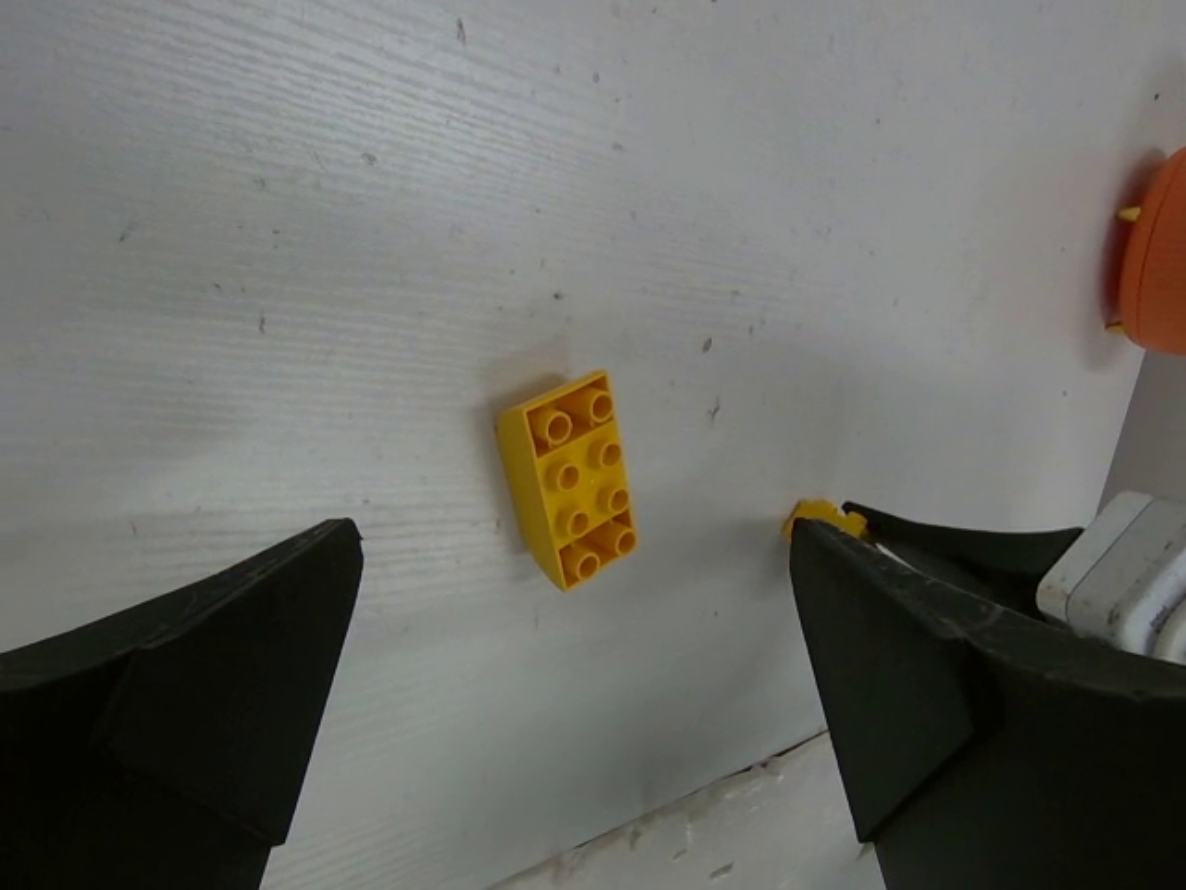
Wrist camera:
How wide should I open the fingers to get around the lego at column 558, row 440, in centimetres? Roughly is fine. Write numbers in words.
four centimetres
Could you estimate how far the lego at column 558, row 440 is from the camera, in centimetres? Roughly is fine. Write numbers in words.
twenty-one centimetres
